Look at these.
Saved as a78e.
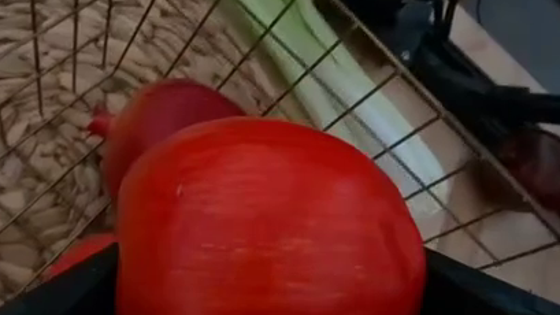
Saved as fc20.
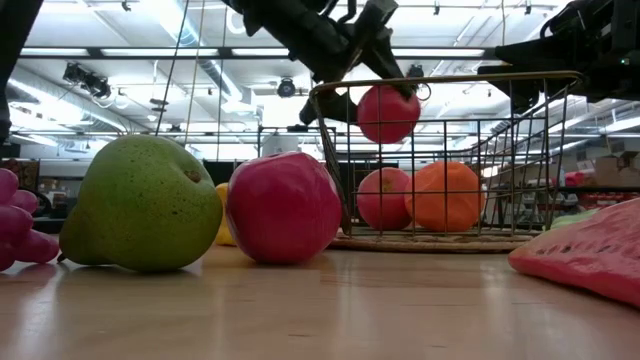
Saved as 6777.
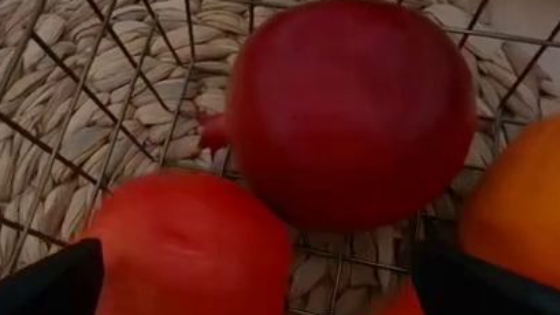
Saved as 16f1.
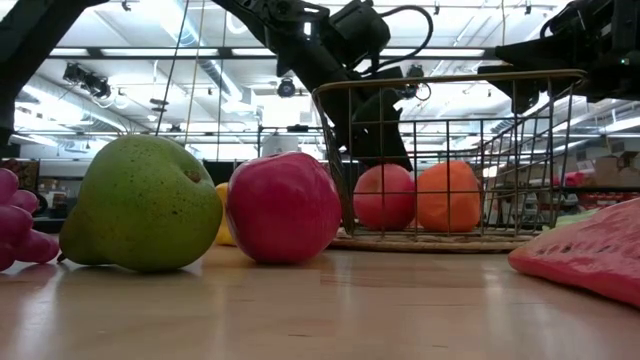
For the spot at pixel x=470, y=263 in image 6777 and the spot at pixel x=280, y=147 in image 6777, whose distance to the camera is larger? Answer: the spot at pixel x=280, y=147 in image 6777
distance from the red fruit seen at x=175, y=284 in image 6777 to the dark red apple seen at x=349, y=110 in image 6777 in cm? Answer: 6.7 cm
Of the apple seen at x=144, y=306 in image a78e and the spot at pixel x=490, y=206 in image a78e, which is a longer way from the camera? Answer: the spot at pixel x=490, y=206 in image a78e
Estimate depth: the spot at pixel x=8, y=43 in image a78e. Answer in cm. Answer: 24.6 cm
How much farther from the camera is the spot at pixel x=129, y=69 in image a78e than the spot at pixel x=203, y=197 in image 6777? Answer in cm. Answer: 15.6 cm
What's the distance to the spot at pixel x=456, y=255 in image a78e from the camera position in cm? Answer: 40.4 cm
